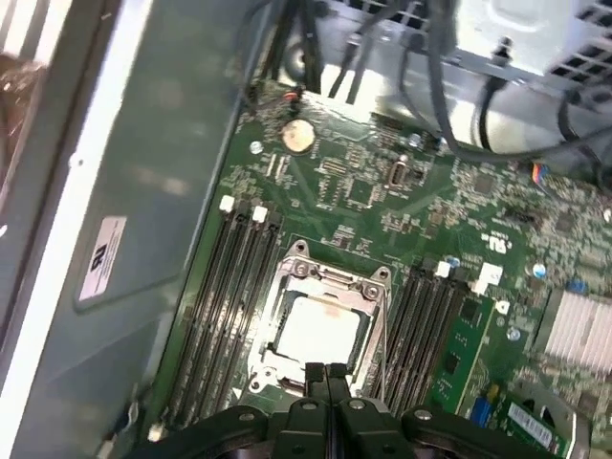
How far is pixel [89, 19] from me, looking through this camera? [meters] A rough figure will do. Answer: About 0.09m.
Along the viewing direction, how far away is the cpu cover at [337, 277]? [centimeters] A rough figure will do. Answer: About 24cm.
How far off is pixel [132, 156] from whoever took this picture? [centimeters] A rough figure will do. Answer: About 13cm.
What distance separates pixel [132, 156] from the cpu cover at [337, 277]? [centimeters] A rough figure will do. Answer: About 15cm.
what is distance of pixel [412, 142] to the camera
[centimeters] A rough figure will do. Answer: About 24cm.
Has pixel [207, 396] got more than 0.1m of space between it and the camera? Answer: Yep.
